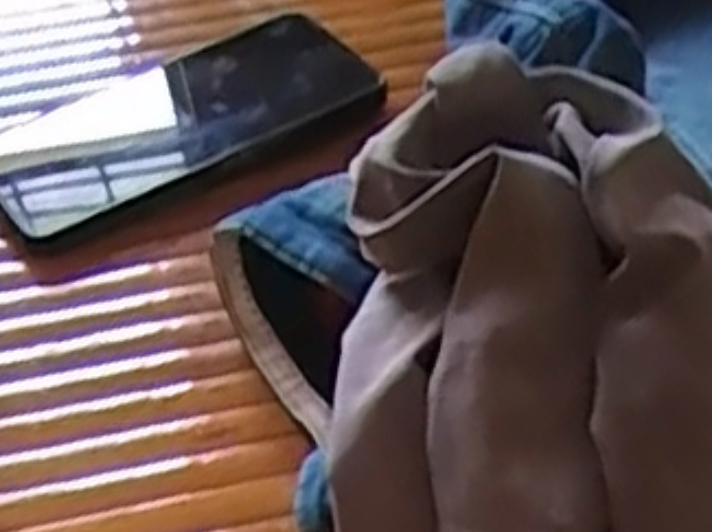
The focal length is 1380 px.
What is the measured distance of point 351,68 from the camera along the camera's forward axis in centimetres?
58.9

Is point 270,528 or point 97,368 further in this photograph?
point 97,368

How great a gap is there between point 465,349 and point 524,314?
17mm

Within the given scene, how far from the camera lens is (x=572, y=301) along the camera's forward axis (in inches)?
13.14

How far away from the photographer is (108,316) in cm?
51.4

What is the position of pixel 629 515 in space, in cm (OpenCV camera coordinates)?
(6.4, 5.9, 33.0)

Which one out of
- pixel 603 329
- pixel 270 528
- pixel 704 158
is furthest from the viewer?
pixel 704 158

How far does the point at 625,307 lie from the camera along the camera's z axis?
0.332 metres

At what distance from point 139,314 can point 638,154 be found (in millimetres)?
231

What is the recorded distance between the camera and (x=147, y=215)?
53.2cm

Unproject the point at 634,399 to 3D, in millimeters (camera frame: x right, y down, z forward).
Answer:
(65, 31, 330)

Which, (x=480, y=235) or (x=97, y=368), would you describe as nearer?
(x=480, y=235)

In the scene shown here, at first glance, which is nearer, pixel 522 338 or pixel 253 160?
pixel 522 338

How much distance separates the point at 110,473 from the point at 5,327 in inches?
3.38

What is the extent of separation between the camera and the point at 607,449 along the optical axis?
0.331 meters

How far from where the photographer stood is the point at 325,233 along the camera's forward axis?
0.448 metres

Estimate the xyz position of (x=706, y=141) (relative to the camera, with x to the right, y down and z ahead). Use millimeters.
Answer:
(123, -44, 493)

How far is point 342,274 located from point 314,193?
0.040 metres

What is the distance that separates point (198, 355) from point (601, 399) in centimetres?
19.7

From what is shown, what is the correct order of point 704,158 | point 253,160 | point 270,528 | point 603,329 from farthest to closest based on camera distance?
point 253,160 > point 704,158 > point 270,528 > point 603,329

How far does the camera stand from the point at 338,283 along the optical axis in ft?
1.429

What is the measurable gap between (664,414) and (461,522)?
54mm

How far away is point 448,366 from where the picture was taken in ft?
1.128
